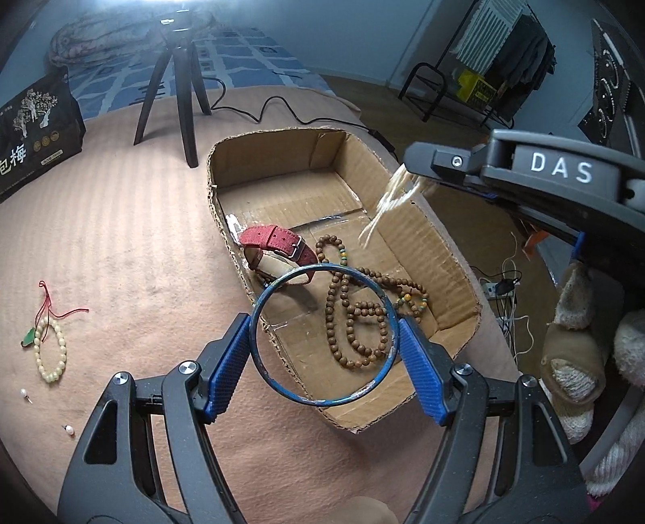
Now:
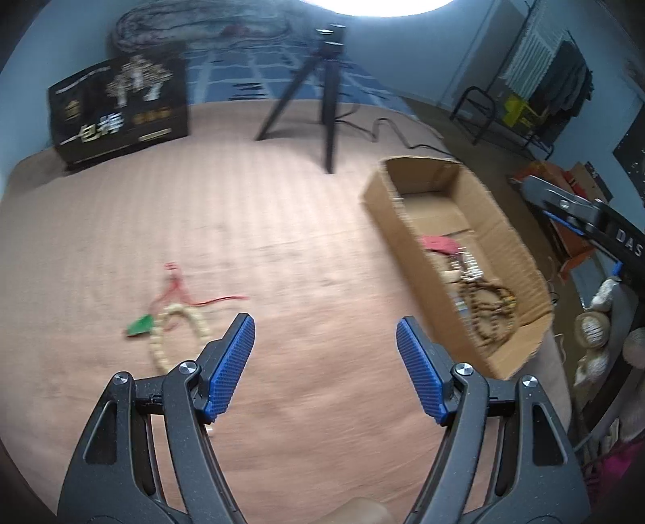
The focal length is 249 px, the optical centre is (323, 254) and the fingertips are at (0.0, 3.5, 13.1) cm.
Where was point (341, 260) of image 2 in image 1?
[171, 265]
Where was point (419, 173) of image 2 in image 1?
[290, 149]
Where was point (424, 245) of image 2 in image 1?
[239, 240]
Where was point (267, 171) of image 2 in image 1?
[130, 177]
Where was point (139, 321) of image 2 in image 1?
[29, 334]
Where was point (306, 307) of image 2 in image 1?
[132, 318]
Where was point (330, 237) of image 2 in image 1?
[166, 239]
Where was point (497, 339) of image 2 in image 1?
[386, 354]
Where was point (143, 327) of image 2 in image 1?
[30, 338]
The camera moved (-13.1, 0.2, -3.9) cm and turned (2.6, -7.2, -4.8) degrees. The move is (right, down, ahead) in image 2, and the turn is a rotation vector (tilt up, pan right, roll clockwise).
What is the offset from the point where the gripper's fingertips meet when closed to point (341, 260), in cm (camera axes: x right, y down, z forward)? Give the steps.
In image 1: (171, 265)
Lens distortion: too large to triangulate
Depth by eye: about 25.2 cm
Right of the camera = (x - centre x) * depth / focal length = (341 - 323) * 25.2 / 249 = 1.8 cm
Down from the camera = (y - centre y) * depth / focal length = (260 - 254) * 25.2 / 249 = 0.6 cm
Offset = (right, down, depth) - fingertips = (1.8, 0.6, 25.2) - (0.0, 3.5, 13.1) = (1.8, -2.9, 12.1) cm
Between the fingers? no
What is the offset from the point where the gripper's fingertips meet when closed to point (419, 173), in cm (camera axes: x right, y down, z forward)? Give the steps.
In image 1: (290, 149)
Lens distortion: too large to triangulate
Depth by eye: about 30.4 cm
Right of the camera: about 12.9 cm
Down from the camera: about -10.8 cm
Offset = (right, down, depth) - fingertips = (12.9, -10.8, 30.4) - (0.0, 3.5, 13.1) = (12.9, -14.3, 17.3) cm
Between the fingers? no
